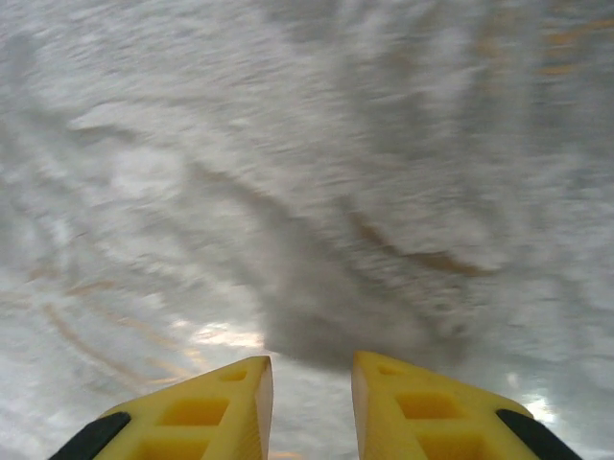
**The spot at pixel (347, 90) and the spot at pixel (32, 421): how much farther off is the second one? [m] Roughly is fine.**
Approx. 0.05 meters

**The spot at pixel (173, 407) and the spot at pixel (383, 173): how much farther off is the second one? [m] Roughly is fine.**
Approx. 0.02 meters

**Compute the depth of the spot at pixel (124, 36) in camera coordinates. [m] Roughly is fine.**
Approx. 0.10 meters

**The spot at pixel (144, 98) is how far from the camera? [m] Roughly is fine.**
Approx. 0.10 meters

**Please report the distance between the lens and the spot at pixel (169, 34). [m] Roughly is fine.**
Approx. 0.09 meters

